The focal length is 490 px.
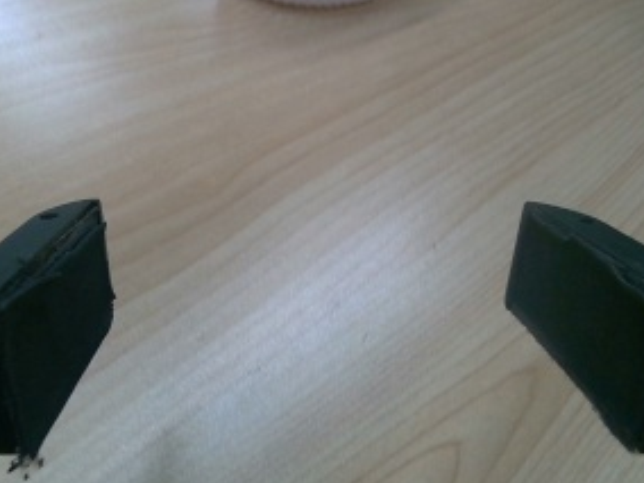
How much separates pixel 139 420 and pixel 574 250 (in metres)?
0.121

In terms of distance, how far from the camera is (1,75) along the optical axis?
215 mm

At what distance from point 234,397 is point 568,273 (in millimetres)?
101

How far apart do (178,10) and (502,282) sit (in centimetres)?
22.1

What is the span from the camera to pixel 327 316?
17.1 centimetres

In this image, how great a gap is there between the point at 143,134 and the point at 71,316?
14.4 centimetres

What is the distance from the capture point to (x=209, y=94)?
229mm

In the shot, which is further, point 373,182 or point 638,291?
point 373,182

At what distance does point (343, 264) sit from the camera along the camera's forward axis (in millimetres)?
185

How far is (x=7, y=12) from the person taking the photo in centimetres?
24.4

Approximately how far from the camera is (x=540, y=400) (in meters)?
0.166

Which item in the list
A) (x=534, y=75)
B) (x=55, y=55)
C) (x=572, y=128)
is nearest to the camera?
(x=55, y=55)

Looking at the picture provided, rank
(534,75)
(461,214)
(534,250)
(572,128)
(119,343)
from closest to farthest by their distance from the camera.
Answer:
(534,250)
(119,343)
(461,214)
(572,128)
(534,75)

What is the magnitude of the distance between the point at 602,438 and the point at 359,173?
0.127 m

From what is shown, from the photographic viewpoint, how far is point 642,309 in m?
0.074

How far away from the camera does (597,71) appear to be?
28.9cm

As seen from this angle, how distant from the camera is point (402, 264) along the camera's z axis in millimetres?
189

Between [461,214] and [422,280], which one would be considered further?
[461,214]

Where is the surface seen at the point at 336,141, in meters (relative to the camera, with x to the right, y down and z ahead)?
(0.006, -0.045, 0.223)

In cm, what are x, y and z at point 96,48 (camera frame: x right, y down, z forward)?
(-11.4, -9.7, 23.7)

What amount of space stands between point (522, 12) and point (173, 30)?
0.217m

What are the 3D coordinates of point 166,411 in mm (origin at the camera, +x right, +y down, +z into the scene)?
(-46, 51, 143)

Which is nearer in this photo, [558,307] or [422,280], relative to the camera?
[558,307]
